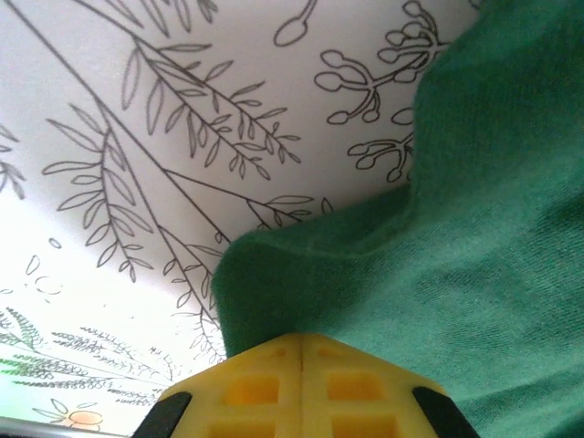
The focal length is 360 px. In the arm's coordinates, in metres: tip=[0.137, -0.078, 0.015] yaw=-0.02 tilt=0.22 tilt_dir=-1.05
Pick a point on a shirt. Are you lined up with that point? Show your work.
Shirt: pixel (456, 229)
Where the gripper would land: (298, 328)
Offset right in the picture ≈ 0.034 m
Offset up in the picture ≈ 0.036 m
Picture right, in the arm's axes = (cos(yaw), sin(yaw)) = (cos(-0.02), sin(-0.02)) = (1.000, -0.020)
Picture up, in the arm's axes = (-sin(yaw), cos(yaw)) = (0.020, 1.000)
Move = offset right * picture right + offset up * picture up = 0.034 * (1.000, -0.020) + 0.036 * (0.020, 1.000) = (0.035, 0.035) m
Goal = tip + move = (0.137, -0.078) + (0.035, 0.035) = (0.172, -0.043) m
Distance to move = sqrt(0.035^2 + 0.035^2) = 0.049 m
Lined up (within 0.02 m)? 0.049 >= 0.02, so no
